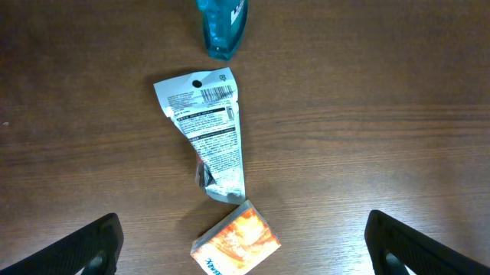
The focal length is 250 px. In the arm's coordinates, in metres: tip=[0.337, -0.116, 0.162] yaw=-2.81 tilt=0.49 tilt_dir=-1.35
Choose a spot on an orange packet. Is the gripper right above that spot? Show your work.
Orange packet: at (240, 241)
Spot straight below the gripper: (234, 176)
Gap right in the image ≈ 0.005 m
Gap up in the image ≈ -0.061 m
Image right, in the arm's axes = (cos(yaw), sin(yaw)) = (cos(-2.81), sin(-2.81)) = (-0.946, -0.326)
Image up, in the arm's axes = (-sin(yaw), cos(yaw)) = (0.326, -0.946)
Move = gap right × image right + gap up × image up = 0.005 × (-0.946, -0.326) + (-0.061) × (0.326, -0.946) = (-0.025, 0.056) m
New position = tip + move = (0.337, -0.116) + (-0.025, 0.056) = (0.312, -0.060) m
Length of the move = √((-0.025)² + 0.056²) = 0.061 m
Lined up (within 0.02 m)? 0.061 ≥ 0.02, so no
